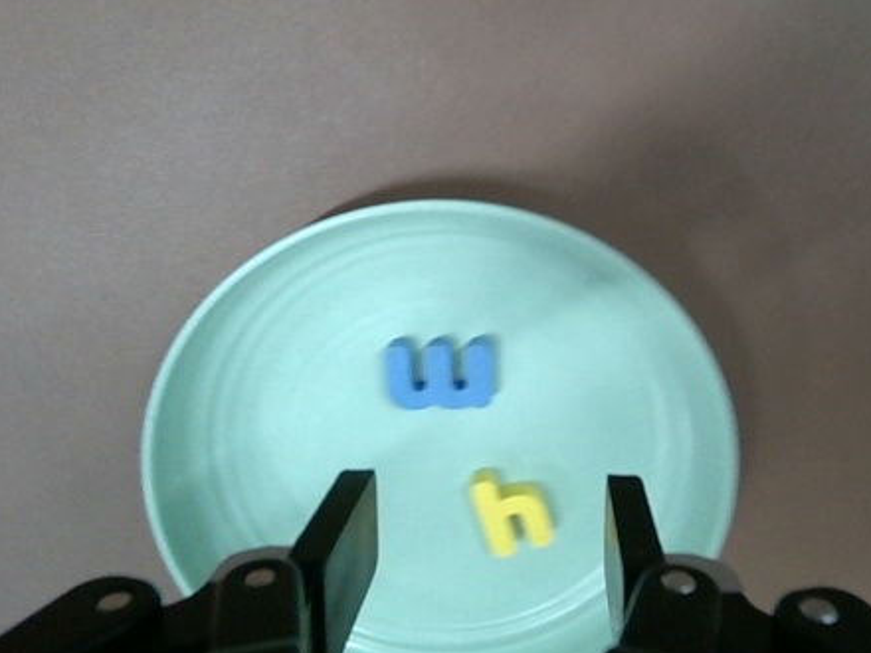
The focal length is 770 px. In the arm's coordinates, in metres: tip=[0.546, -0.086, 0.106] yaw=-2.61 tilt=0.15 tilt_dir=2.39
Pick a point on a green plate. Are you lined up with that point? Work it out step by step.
Green plate: at (270, 400)
Spot straight below the gripper: (495, 356)
Gap right in the picture ≈ -0.080 m
Gap up in the picture ≈ -0.016 m
Picture right, in the arm's axes = (cos(yaw), sin(yaw)) = (cos(-2.61), sin(-2.61)) = (-0.862, -0.507)
Picture up, in the arm's axes = (-sin(yaw), cos(yaw)) = (0.507, -0.862)
Move = gap right × picture right + gap up × picture up = -0.080 × (-0.862, -0.507) + (-0.016) × (0.507, -0.862) = (0.061, 0.054) m
New position = tip + move = (0.546, -0.086) + (0.061, 0.054) = (0.607, -0.032) m
Distance to move = √(0.061² + 0.054²) = 0.081 m
Lined up (within 0.02 m)? 0.081 ≥ 0.02, so no
